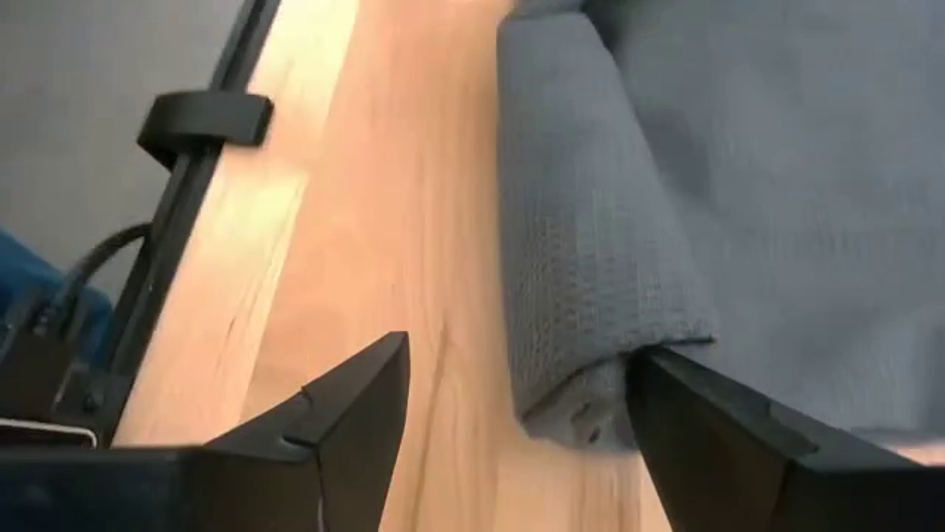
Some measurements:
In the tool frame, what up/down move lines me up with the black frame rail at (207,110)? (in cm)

4.8 centimetres up.

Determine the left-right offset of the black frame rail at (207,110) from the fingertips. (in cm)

13.1 centimetres left.

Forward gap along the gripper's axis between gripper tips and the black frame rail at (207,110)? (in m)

0.131 metres.

